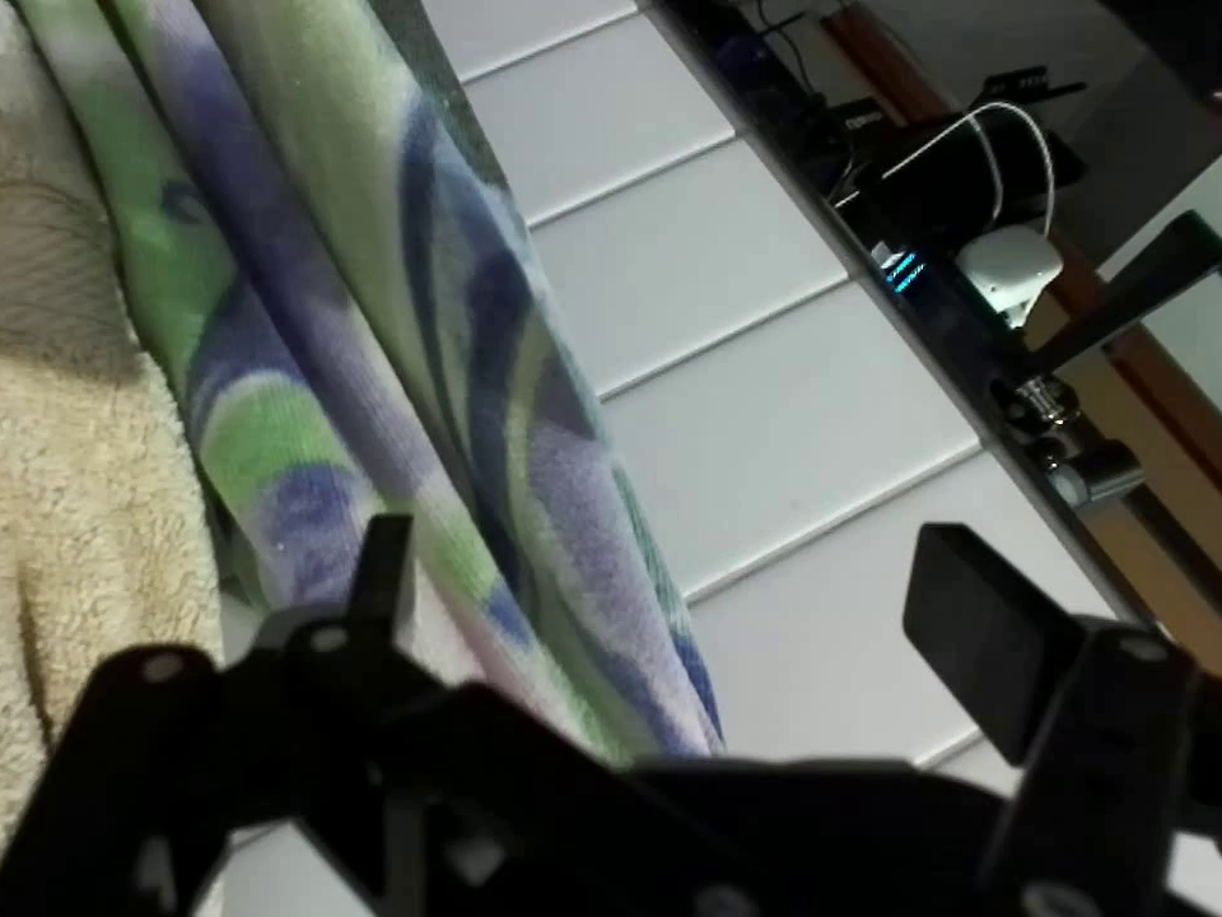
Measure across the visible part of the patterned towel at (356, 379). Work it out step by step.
True size ≈ 9.0 cm
Opposite edges: (191, 450), (546, 298)
Apparent size = sqrt((546 - 191)^2 + (450 - 298)^2) = 386 px
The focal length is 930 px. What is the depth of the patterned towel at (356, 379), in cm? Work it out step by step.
Distance from the camera = focal length * true size / apparent size = 930 * 9.0 / 386 = 21.7 cm
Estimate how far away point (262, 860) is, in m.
0.271
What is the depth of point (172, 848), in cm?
8.4
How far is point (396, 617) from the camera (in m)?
0.125
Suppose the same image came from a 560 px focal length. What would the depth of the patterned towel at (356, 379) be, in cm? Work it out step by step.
Distance from the camera = focal length * true size / apparent size = 560 * 9.0 / 386 = 13.1 cm
